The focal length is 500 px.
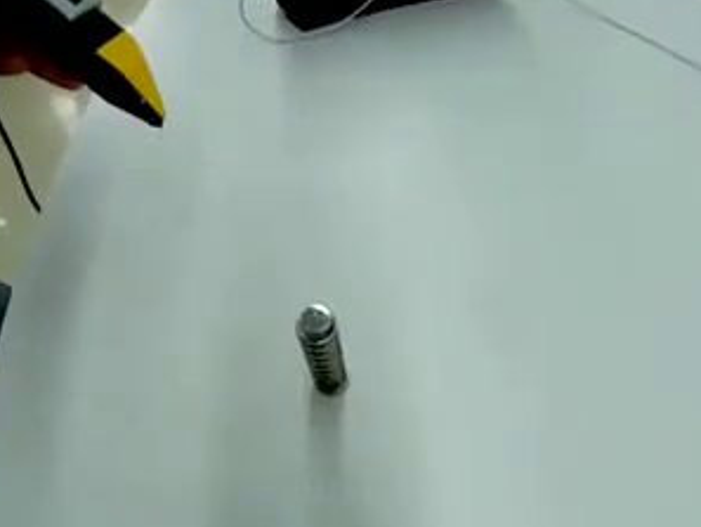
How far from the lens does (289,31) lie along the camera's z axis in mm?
424

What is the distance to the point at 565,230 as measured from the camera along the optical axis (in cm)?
26.9

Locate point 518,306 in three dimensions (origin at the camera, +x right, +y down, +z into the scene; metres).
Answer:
(0.085, 0.020, 0.242)

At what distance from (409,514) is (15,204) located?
6.124 feet

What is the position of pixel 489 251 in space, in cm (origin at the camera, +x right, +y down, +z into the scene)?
(7.5, -0.7, 26.2)

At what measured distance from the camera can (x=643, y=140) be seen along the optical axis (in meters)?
0.32

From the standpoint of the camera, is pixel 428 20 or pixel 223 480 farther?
pixel 428 20

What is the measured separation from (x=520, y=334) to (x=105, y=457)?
8.41 inches

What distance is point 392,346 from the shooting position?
0.766ft

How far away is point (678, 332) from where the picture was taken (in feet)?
0.74

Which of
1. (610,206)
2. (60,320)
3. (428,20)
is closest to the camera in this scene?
(60,320)

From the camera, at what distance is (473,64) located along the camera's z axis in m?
0.37

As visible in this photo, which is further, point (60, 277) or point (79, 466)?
point (60, 277)

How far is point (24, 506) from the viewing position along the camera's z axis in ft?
0.63

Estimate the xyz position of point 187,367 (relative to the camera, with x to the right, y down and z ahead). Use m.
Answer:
(-0.081, 0.050, 0.233)

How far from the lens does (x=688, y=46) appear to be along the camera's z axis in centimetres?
41.5

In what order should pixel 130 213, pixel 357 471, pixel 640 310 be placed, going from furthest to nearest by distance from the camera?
pixel 130 213
pixel 640 310
pixel 357 471

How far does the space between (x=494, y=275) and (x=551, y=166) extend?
0.10 metres

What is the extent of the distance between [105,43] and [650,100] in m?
0.39

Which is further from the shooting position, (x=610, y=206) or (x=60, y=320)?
(x=610, y=206)

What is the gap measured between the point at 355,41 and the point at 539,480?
0.37 m

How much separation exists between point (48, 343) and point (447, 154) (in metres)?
0.27

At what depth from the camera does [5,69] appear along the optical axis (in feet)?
0.65
